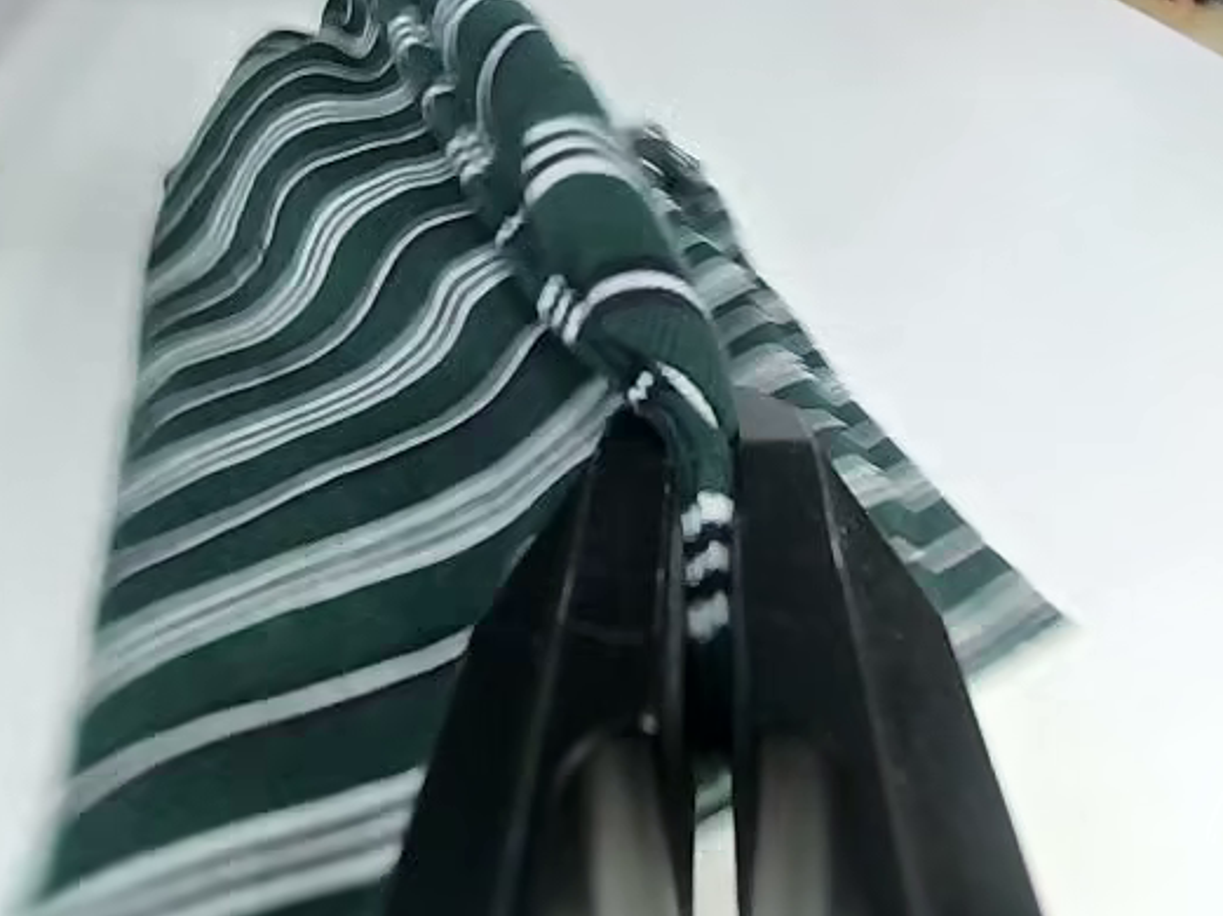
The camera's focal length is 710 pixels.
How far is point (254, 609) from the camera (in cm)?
14.0
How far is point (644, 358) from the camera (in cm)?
7.9
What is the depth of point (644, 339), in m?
0.080
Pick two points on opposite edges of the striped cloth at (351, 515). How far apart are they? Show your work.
Physical span ≈ 23.0 cm
Opposite edges: (78, 735), (724, 215)
Span in the image = √((724 − 78)² + (735 − 215)²) = 829 px
